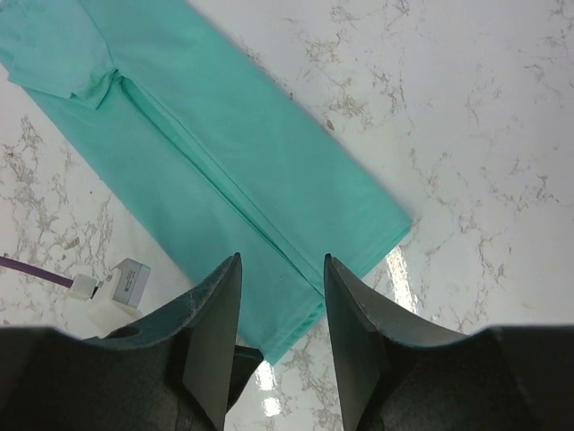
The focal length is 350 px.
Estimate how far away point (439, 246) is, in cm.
35.6
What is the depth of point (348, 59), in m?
0.38
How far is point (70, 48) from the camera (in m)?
0.44
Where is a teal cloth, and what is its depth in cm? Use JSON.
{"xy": [221, 166], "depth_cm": 40.5}
